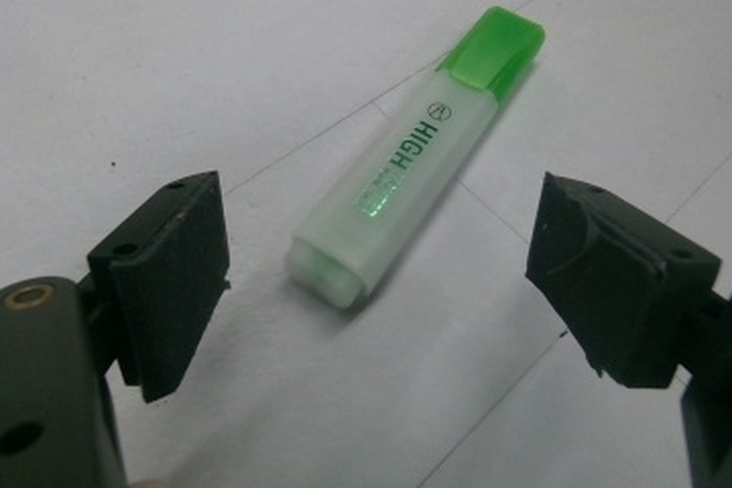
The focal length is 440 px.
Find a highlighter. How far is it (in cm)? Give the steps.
Position in the image: (407, 165)
Edges: (383, 129), (451, 178)
Size in pixels = sqrt((451 - 383)^2 + (178 - 129)^2) = 84 px
Actual size: about 2.4 cm
Distance = focal length * actual size / size in pixels = 440 * 2.4 / 84 = 12.6 cm
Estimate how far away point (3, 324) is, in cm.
6.3
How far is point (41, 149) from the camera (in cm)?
13.7
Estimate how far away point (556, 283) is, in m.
0.096
